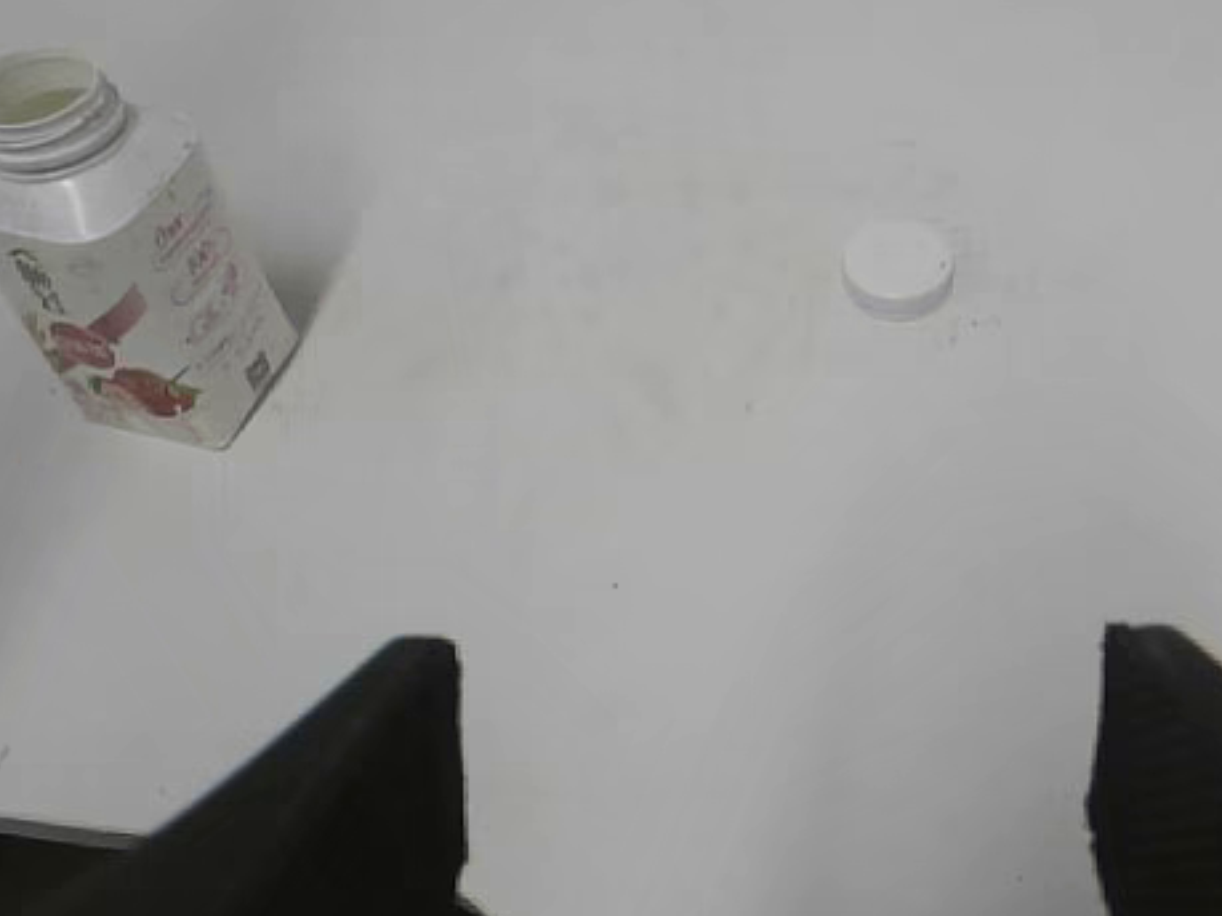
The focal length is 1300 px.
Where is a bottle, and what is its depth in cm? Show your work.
Pixel: (91, 219)
Endpoints: (19, 313), (214, 183)
Size in the image = √((214 − 19)² + (313 − 183)²) = 234 px
True size ≈ 6.7 cm
Distance = focal length × true size / size in the image = 1300 × 6.7 / 234 = 37.2 cm
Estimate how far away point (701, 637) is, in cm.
38.9
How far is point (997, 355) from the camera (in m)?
0.45
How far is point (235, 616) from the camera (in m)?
0.40
